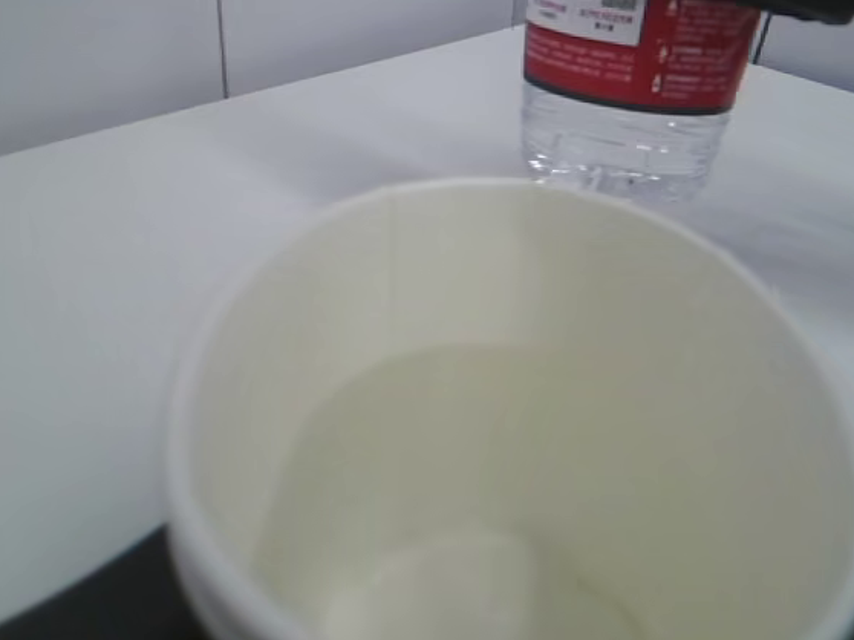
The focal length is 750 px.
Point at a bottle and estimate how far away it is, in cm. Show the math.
Location: (634, 75)
Edge pixels: (526, 38), (738, 85)
Span in pixels = √((738 − 526)² + (85 − 38)²) = 217 px
Physical span ≈ 6.5 cm
Distance from the camera = focal length × physical span / span in pixels = 750 × 6.5 / 217 = 22.5 cm
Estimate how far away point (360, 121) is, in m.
0.42
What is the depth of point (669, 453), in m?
0.11
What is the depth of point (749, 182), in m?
0.42
